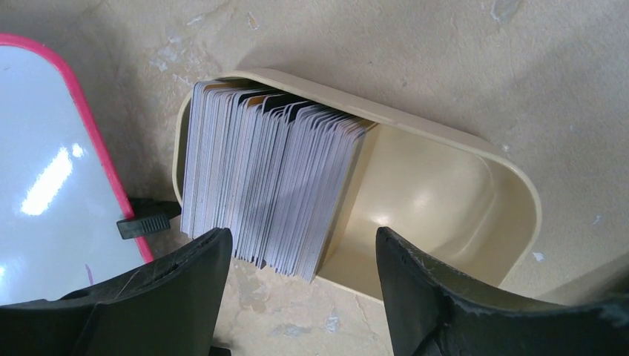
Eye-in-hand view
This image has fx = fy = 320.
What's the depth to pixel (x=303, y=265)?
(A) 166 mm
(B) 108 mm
(A) 166 mm
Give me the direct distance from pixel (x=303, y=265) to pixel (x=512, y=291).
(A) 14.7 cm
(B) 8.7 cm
(A) 14.7 cm
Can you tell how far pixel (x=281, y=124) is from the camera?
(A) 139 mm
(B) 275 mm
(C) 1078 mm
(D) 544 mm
(A) 139 mm
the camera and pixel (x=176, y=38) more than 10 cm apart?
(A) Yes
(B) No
(A) Yes
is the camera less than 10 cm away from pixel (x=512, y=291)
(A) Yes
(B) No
(B) No
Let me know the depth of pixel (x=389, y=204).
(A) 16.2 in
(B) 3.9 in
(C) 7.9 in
(C) 7.9 in
